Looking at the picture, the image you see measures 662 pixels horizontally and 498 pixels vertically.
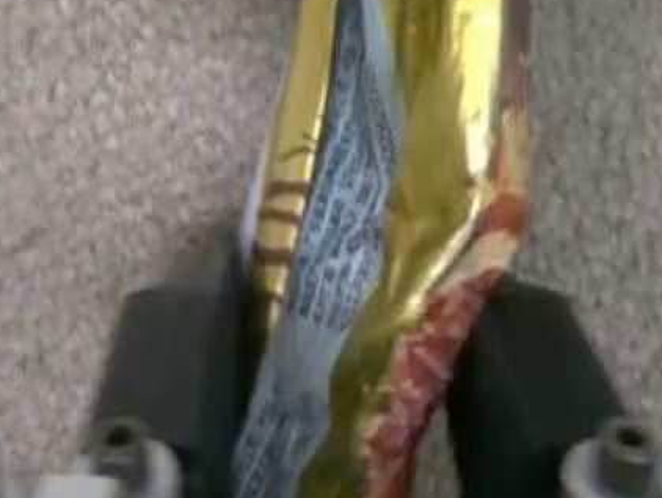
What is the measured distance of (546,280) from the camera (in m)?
0.136

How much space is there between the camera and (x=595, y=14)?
141 millimetres

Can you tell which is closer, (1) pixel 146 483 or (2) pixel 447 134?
(1) pixel 146 483

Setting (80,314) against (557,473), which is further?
(80,314)

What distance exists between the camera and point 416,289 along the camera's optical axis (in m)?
0.102

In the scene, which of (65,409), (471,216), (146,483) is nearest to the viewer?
(146,483)

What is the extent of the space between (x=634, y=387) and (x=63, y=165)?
0.103 m

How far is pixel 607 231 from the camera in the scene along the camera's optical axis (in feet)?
0.457

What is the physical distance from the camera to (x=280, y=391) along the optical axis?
105 mm

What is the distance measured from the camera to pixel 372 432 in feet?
0.343

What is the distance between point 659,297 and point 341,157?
6.8cm

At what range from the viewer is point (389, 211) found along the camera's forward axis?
104 millimetres

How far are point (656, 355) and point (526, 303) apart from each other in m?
0.044

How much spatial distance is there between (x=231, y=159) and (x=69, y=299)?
0.108 ft

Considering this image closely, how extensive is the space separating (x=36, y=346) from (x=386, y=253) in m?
0.062

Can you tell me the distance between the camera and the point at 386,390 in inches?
4.09

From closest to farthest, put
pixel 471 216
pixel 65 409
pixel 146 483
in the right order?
pixel 146 483 → pixel 471 216 → pixel 65 409

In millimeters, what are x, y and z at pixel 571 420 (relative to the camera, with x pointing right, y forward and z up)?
(27, 90, -15)

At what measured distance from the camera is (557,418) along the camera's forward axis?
91 mm

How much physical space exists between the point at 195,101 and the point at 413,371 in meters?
0.055

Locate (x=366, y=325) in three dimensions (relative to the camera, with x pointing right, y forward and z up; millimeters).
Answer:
(4, 104, -8)

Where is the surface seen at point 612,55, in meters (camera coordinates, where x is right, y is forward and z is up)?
(0.049, 0.141, 0.026)
